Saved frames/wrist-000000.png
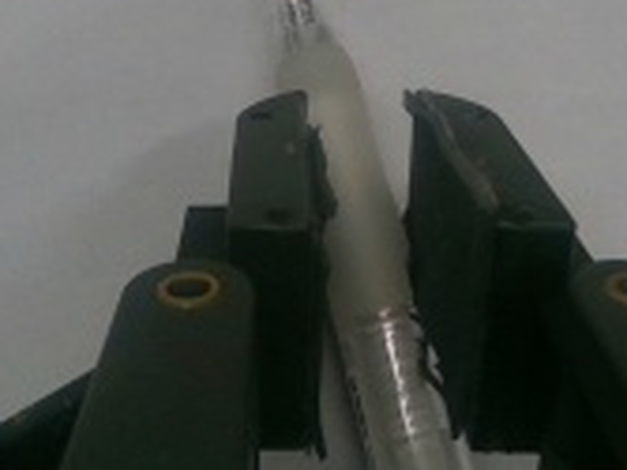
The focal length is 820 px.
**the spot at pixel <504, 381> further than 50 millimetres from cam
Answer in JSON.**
{"estimate": true}

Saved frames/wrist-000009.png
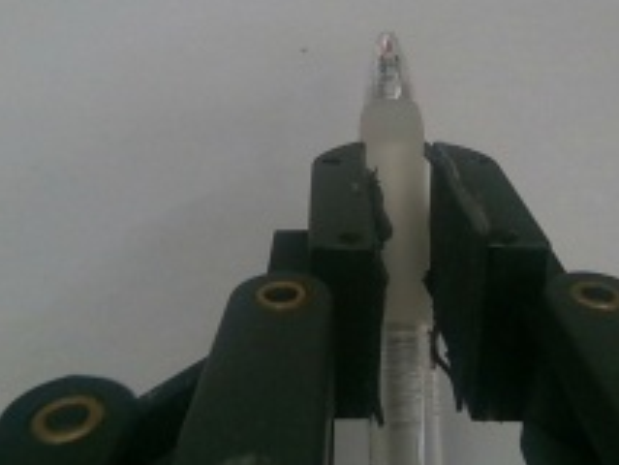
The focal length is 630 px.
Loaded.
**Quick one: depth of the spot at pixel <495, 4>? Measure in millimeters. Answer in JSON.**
{"estimate_mm": 178}

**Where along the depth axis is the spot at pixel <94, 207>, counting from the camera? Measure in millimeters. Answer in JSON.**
{"estimate_mm": 140}

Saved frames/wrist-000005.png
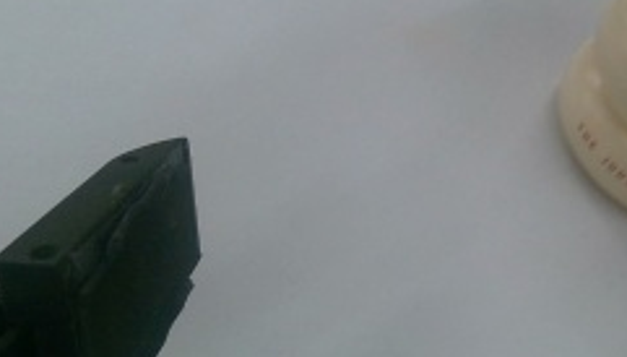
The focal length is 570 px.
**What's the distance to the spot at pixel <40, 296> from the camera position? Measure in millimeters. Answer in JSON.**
{"estimate_mm": 67}

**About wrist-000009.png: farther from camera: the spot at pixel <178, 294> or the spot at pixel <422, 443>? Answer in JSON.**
{"estimate": "spot at pixel <178, 294>"}

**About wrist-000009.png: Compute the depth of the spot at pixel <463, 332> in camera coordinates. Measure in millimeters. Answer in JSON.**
{"estimate_mm": 84}

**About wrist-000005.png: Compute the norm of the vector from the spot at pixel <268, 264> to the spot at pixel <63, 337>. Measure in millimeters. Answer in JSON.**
{"estimate_mm": 133}

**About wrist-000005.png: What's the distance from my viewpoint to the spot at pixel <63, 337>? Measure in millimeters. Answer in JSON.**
{"estimate_mm": 68}

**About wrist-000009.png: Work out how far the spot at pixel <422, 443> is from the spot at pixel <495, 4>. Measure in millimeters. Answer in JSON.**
{"estimate_mm": 137}

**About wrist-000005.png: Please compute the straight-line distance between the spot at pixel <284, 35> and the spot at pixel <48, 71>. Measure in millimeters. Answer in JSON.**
{"estimate_mm": 98}

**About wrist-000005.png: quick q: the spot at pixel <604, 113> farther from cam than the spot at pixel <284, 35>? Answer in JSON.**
{"estimate": false}

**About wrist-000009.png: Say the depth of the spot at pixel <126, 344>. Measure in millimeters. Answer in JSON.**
{"estimate_mm": 126}

